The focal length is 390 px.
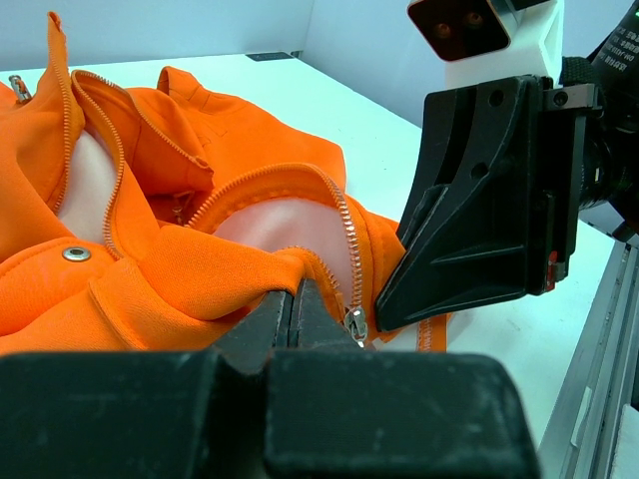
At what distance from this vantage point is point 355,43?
0.798m

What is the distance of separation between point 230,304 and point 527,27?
0.185 meters

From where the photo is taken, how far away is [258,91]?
2.121 feet

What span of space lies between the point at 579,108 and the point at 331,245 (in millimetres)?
122

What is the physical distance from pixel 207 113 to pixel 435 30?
0.299 meters

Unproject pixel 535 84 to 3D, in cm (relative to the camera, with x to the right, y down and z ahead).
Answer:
(9.7, -6.9, 16.8)

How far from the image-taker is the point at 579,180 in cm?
17.9

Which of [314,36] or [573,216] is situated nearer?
[573,216]

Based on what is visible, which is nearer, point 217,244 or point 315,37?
point 217,244

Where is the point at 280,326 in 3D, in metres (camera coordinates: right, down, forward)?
(-0.008, 0.020, 0.096)

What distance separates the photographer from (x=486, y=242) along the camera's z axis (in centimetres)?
18.7

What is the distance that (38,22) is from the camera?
0.498 m

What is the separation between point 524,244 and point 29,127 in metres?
0.300

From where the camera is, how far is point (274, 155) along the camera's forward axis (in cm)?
44.1

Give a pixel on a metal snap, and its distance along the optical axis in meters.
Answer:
(75, 253), 0.222 meters

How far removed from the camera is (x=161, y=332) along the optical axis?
0.416 feet

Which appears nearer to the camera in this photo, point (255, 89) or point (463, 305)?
point (463, 305)

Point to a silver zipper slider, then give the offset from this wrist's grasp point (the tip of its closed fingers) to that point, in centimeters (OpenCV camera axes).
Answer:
(354, 324), offset (2.2, 1.5, 0.6)

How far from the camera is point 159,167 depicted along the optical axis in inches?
12.10
